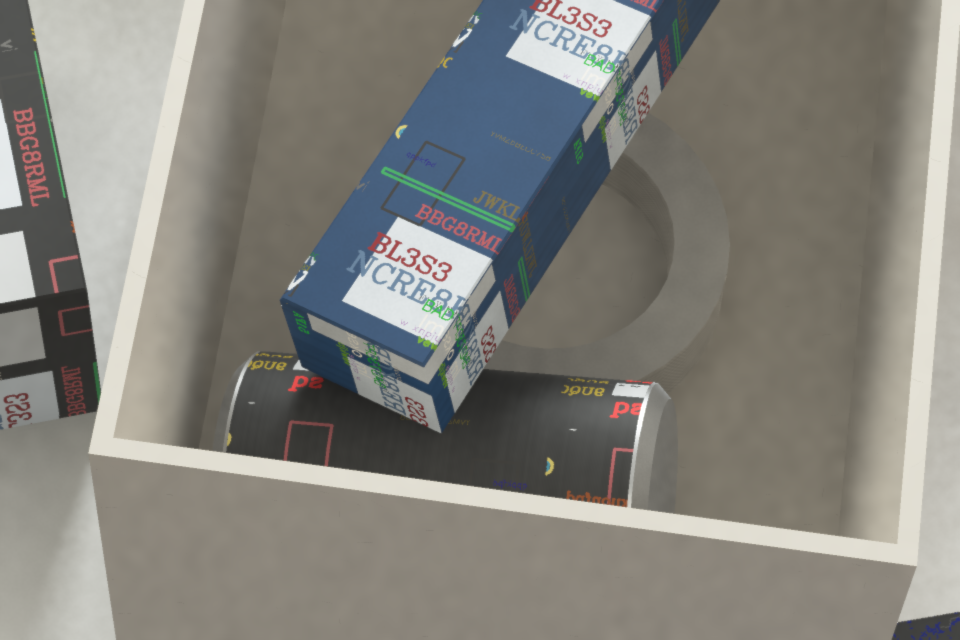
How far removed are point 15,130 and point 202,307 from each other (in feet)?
0.244

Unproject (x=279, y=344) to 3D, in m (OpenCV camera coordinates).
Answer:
(-0.060, 0.007, 1.026)

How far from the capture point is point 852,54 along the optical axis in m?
1.083

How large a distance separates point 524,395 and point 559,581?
0.325ft

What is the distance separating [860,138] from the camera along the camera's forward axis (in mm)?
1068

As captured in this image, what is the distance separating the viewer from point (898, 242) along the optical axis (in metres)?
0.927

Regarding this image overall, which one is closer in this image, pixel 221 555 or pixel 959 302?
pixel 221 555

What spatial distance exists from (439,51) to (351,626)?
0.827ft

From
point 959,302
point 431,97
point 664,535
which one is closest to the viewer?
point 664,535

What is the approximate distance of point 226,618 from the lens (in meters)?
0.895

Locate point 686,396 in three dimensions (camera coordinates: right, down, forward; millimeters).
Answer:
(62, 23, 1022)

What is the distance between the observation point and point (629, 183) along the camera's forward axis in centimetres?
104.6

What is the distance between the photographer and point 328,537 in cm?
84.3

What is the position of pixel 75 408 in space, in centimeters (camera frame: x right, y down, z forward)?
(-12.0, 2.6, 101.1)

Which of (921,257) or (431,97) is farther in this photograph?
(431,97)

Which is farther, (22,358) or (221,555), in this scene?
(22,358)

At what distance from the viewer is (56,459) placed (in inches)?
39.69

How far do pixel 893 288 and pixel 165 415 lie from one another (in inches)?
7.85

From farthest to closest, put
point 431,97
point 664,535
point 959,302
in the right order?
point 959,302 > point 431,97 > point 664,535

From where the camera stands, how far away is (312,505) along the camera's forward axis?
2.718 ft

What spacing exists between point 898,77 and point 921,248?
6.23 inches

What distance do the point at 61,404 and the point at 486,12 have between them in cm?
17.7

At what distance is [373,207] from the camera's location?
92.1 cm
